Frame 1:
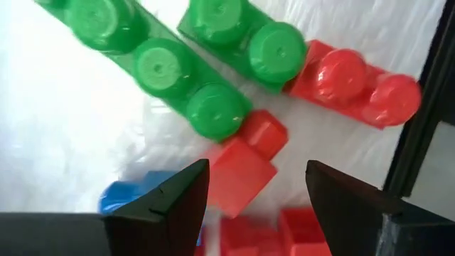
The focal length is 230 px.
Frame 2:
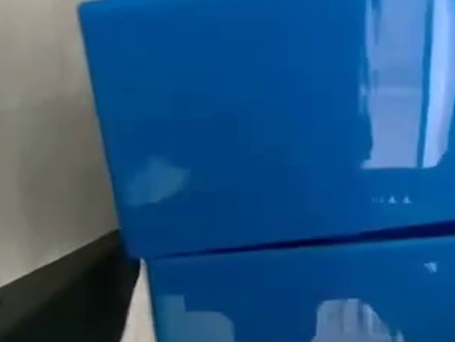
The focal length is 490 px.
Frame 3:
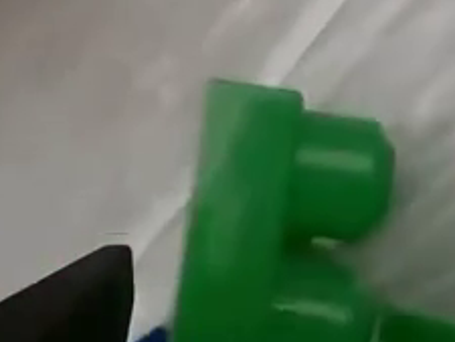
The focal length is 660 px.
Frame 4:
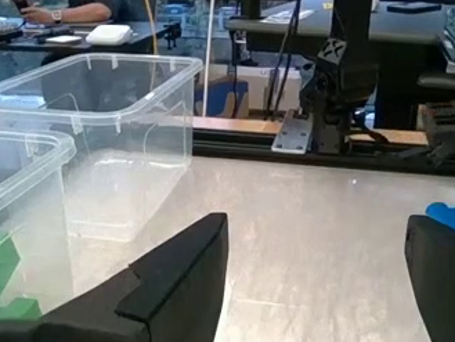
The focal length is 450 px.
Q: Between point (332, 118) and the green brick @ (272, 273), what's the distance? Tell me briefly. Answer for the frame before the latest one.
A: Approximately 1.3 inches.
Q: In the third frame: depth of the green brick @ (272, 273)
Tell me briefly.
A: Maybe 4.9 inches.
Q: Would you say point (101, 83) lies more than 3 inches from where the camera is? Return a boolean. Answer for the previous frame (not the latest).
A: True
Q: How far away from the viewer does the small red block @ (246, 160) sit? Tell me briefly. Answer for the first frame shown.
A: Around 4.8 inches.
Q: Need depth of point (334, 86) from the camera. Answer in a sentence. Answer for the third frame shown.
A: The depth is 6.0 inches.
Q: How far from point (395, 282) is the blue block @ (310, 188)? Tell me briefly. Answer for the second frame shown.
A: 0.8 inches
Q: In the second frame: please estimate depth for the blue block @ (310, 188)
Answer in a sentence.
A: Its depth is about 3.0 inches.
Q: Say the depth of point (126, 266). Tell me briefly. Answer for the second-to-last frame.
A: Roughly 4.1 inches.
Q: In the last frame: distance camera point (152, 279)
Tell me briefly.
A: Around 2.8 inches.
